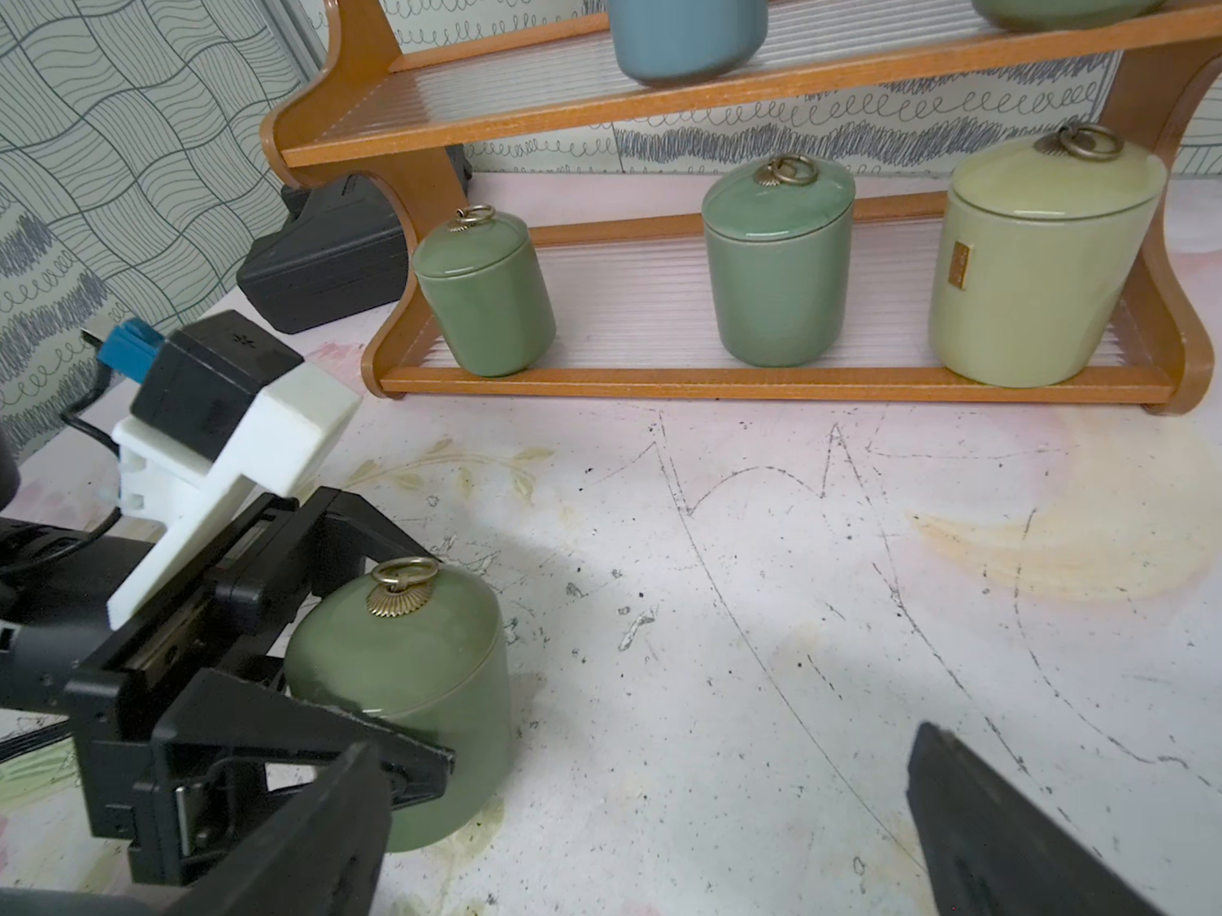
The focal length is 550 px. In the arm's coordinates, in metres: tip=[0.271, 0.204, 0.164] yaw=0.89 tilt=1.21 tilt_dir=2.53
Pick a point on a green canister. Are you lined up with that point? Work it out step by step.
Green canister: pixel (394, 652)
Where the gripper would land if it went straight down: (726, 889)
Error right in the image ≈ -0.101 m
Error up in the image ≈ 0.053 m
Image right, in the arm's axes = (cos(yaw), sin(yaw)) = (cos(0.89), sin(0.89)) = (0.629, 0.777)
Image up, in the arm's axes = (-sin(yaw), cos(yaw)) = (-0.777, 0.629)
Move = error right × image right + error up × image up = -0.101 × (0.629, 0.777) + 0.053 × (-0.777, 0.629) = (-0.105, -0.045) m
Goal = tip + move = (0.271, 0.204) + (-0.105, -0.045) = (0.166, 0.159) m
Length of the move = √((-0.105)² + (-0.045)²) = 0.114 m
Lined up (within 0.02 m)? 0.114 ≥ 0.02, so no
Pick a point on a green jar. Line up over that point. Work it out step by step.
Green jar: pixel (779, 208)
Where the gripper would land if it went straight down: (726, 889)
Error right in the image ≈ 0.060 m
Error up in the image ≈ 0.242 m
Image right, in the arm's axes = (cos(yaw), sin(yaw)) = (cos(0.89), sin(0.89)) = (0.629, 0.777)
Image up, in the arm's axes = (-sin(yaw), cos(yaw)) = (-0.777, 0.629)
Move = error right × image right + error up × image up = 0.060 × (0.629, 0.777) + 0.242 × (-0.777, 0.629) = (-0.150, 0.199) m
Goal = tip + move = (0.271, 0.204) + (-0.150, 0.199) = (0.121, 0.403) m
Length of the move = √((-0.150)² + 0.199²) = 0.249 m
Lined up before the move (within 0.02 m)? 0.249 ≥ 0.02, so no
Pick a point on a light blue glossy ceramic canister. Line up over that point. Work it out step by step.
Light blue glossy ceramic canister: pixel (687, 28)
Where the gripper would land if it went straight down: (726, 889)
Error right in the image ≈ 0.026 m (measured parallel to the ground, though from here the point appears left of the landing spot)
Error up in the image ≈ 0.258 m
Image right, in the arm's axes = (cos(yaw), sin(yaw)) = (cos(0.89), sin(0.89)) = (0.629, 0.777)
Image up, in the arm's axes = (-sin(yaw), cos(yaw)) = (-0.777, 0.629)
Move = error right × image right + error up × image up = 0.026 × (0.629, 0.777) + 0.258 × (-0.777, 0.629) = (-0.184, 0.182) m
Goal = tip + move = (0.271, 0.204) + (-0.184, 0.182) = (0.087, 0.386) m
Length of the move = √((-0.184)² + 0.182²) = 0.259 m
Lined up before the move (within 0.02 m)? 0.259 ≥ 0.02, so no
